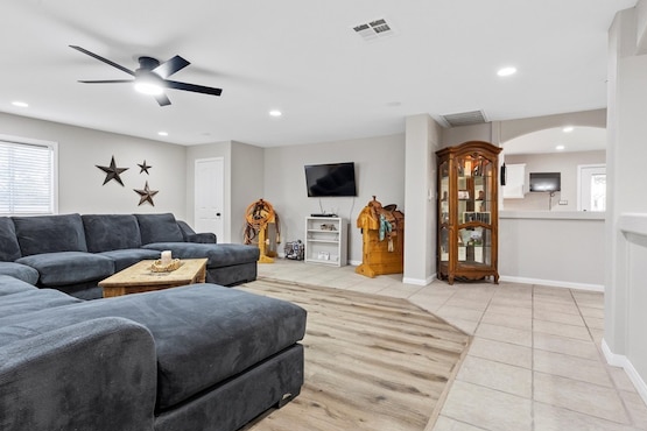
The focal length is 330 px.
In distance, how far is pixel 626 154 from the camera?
2162mm

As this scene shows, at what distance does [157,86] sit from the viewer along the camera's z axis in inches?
115

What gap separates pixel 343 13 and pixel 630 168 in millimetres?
2102

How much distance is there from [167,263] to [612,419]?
339cm

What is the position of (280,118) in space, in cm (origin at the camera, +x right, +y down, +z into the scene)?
(-64, -143, 483)

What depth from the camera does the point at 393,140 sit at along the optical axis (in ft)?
19.4

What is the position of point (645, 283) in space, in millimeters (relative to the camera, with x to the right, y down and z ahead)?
(1793, 380, 1893)

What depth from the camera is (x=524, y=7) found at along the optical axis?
213 centimetres

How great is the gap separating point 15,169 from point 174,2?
429 centimetres

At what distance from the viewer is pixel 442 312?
3.36m

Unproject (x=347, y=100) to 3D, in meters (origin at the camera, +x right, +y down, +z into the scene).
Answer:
(0.29, -1.39, 4.01)

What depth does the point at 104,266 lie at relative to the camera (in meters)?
3.63

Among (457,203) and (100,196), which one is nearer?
(457,203)

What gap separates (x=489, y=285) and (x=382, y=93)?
290 cm

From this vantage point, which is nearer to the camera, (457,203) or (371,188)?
(457,203)

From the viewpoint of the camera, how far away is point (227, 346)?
4.72ft

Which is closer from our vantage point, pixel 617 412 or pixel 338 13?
pixel 617 412

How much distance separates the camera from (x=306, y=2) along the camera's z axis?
2.07 m

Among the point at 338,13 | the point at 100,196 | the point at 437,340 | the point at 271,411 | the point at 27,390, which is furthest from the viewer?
the point at 100,196

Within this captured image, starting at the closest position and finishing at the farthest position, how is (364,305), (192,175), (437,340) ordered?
(437,340) < (364,305) < (192,175)

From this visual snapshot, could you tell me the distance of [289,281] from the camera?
4.79m

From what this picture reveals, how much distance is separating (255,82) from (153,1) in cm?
140

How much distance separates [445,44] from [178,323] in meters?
2.69
